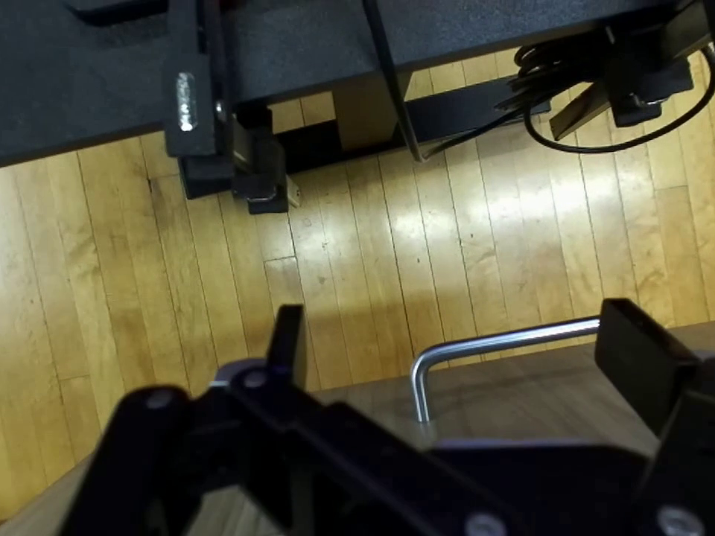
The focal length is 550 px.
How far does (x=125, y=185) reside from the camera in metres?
0.972

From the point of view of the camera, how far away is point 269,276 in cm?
98.2

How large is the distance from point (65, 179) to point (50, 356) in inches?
12.59

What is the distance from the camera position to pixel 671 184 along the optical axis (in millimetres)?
981

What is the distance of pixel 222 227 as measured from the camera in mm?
978

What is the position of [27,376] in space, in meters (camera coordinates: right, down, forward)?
(-0.598, 0.197, 0.981)

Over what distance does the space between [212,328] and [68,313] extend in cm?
26.0

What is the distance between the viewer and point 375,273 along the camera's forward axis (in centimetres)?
98.5

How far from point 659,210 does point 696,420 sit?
3.334 feet

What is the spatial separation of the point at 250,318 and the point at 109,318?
25.4 centimetres

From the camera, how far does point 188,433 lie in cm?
10.8

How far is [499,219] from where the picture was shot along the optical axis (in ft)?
3.223

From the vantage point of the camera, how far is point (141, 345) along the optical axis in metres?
0.982

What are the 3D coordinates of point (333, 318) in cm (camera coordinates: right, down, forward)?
(-4.4, 9.3, 98.9)

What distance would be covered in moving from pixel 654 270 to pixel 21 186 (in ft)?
3.732

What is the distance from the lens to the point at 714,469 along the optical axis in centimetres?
8.3

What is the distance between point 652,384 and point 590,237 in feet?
3.014

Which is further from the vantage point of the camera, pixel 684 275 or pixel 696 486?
pixel 684 275

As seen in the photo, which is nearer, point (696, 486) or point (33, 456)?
point (696, 486)

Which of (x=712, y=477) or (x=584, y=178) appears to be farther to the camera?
(x=584, y=178)

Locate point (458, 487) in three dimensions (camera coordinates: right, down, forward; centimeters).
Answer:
(1.4, 3.1, 7.7)
